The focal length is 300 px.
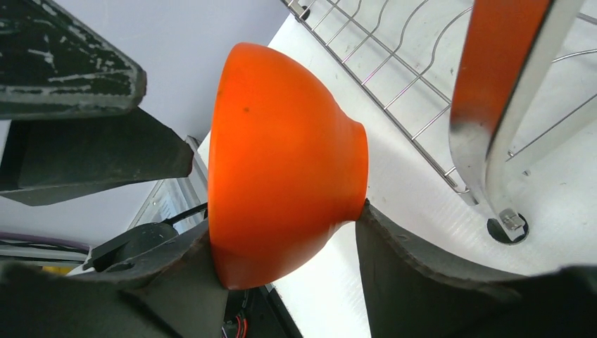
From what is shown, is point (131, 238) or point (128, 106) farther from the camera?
point (131, 238)

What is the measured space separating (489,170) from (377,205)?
0.178m

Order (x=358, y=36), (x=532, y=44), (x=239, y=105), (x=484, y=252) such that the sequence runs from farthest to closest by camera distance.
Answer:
(x=358, y=36)
(x=484, y=252)
(x=239, y=105)
(x=532, y=44)

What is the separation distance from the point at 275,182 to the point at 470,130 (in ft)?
0.216

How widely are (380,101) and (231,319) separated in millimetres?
281

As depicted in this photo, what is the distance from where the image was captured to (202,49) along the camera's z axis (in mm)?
488

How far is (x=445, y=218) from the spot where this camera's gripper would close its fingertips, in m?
0.148

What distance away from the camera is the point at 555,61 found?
8.83 inches

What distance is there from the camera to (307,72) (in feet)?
0.406

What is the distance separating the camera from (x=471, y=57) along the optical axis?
0.273 feet

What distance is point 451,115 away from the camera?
10.5cm

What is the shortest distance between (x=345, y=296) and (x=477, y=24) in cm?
24.4

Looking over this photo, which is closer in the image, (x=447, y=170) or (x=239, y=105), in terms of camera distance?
(x=239, y=105)

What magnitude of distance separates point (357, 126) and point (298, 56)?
1.054 feet

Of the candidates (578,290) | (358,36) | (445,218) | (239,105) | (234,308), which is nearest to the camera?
(578,290)

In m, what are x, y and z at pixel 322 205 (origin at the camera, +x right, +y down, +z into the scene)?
(0.008, 0.012, 0.110)

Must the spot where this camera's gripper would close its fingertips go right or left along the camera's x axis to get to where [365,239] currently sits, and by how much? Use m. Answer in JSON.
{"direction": "right", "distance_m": 0.029}

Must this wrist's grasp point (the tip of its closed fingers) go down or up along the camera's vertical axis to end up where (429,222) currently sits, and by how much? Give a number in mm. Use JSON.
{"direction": "down", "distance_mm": 23}

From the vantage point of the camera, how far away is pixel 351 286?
0.269 meters

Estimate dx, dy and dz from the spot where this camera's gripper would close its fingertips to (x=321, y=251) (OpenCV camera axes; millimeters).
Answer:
(23, 61, 151)

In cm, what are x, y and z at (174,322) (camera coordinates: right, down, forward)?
(-3.1, 3.7, 7.4)

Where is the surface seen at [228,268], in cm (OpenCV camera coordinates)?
(-2.5, 3.5, 10.8)

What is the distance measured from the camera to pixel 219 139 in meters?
0.093

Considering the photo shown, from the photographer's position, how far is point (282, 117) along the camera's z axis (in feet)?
0.331

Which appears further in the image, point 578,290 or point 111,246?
point 111,246

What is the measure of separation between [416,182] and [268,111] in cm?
19.9

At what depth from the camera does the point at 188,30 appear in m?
0.462
